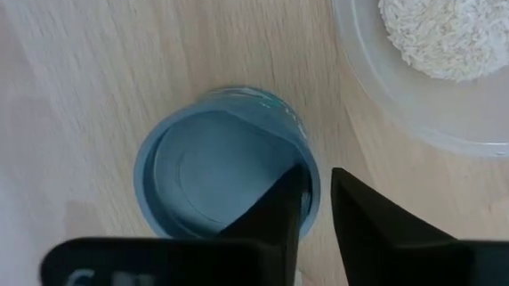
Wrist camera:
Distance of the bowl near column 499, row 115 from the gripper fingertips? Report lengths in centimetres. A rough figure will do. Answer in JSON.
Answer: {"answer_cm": 10}
